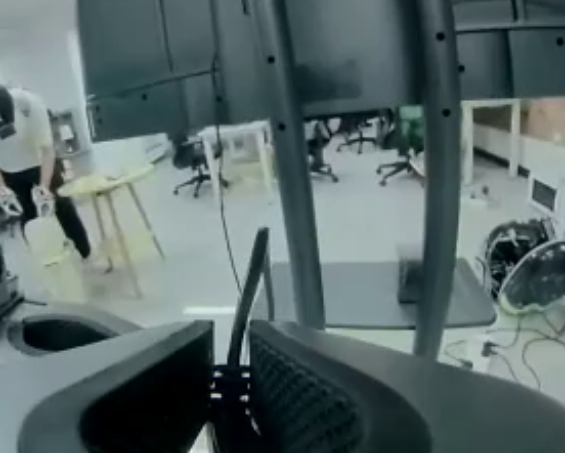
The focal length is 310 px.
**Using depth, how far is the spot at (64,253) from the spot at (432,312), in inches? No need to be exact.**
They're about 69in apart.

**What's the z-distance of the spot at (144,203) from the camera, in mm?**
Roughly 3386mm.

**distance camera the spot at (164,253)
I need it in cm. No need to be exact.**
Maybe 229cm.

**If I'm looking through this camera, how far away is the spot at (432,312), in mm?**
It's roughly 497mm from the lens.

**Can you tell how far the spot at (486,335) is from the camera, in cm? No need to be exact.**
The camera is 122cm from the spot at (486,335).

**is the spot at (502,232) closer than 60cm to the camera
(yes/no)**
No

